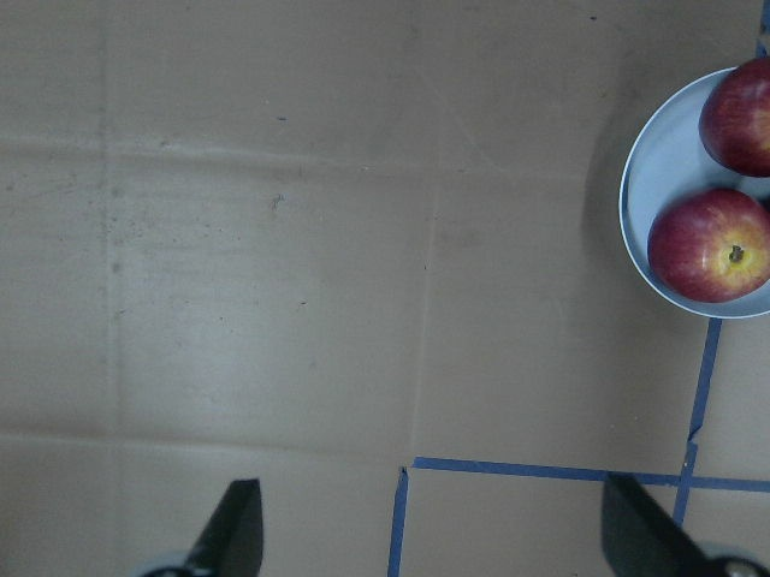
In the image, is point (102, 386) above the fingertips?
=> Yes.
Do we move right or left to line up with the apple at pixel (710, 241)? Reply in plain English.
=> The apple at pixel (710, 241) lies to the gripper's right.
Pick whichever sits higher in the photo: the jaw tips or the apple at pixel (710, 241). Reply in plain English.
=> The apple at pixel (710, 241) is higher in the photo.
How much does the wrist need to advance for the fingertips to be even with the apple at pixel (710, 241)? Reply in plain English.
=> Only counting the approach direction, the apple at pixel (710, 241) is forward of the fingertip plane by 213 mm.
